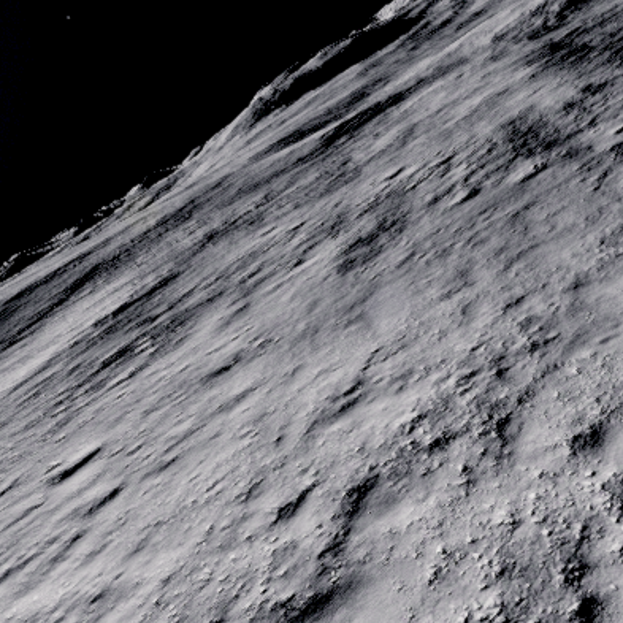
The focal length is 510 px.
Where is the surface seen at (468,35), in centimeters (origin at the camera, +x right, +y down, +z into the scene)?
(1934, -3460, 6276)

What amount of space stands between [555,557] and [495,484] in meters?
1.25

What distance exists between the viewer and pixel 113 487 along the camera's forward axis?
37.5ft

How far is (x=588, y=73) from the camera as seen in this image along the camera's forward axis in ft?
78.1

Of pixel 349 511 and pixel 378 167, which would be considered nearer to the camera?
pixel 349 511

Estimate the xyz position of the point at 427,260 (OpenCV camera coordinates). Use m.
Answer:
(3.20, -1.52, 14.90)

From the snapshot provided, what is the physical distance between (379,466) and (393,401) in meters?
1.62

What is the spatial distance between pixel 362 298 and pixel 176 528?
7.98 metres

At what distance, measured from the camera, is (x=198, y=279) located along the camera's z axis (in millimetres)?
27559

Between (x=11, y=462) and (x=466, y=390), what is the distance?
49.9 ft

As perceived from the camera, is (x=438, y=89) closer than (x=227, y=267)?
No

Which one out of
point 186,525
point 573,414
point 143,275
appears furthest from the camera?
point 143,275

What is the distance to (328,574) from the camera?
6.64 meters

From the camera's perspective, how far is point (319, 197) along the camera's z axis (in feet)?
98.7

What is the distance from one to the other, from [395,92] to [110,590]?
2137 inches

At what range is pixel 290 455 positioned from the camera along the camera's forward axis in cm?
939

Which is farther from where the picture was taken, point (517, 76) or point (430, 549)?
point (517, 76)

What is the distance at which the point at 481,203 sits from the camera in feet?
55.2

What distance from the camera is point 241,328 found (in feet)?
57.3

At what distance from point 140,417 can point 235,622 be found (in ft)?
29.8

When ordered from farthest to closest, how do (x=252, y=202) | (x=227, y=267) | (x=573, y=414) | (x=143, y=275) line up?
(x=252, y=202) → (x=143, y=275) → (x=227, y=267) → (x=573, y=414)

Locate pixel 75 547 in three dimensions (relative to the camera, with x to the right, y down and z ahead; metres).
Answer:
(-4.60, 4.52, 9.86)

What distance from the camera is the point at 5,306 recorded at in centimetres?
5641
